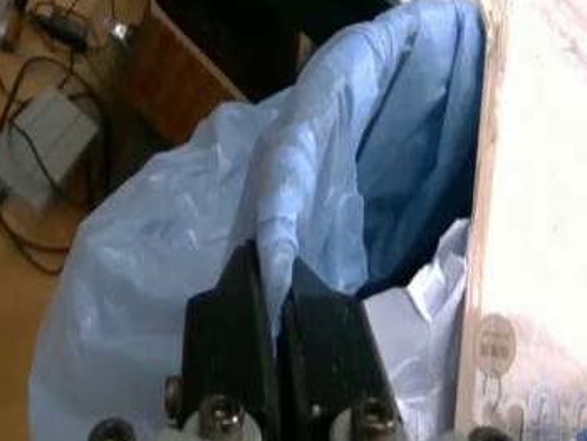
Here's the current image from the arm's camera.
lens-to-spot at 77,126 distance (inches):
43.8
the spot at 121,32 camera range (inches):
53.9
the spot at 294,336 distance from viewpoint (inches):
4.3
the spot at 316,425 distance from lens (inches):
3.7
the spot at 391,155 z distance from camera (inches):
8.1
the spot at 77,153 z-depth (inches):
42.6
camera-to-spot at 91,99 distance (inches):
48.7
